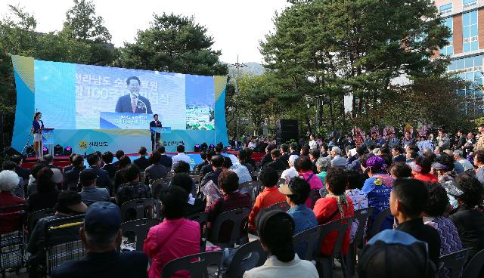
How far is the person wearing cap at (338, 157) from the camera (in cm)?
700.8
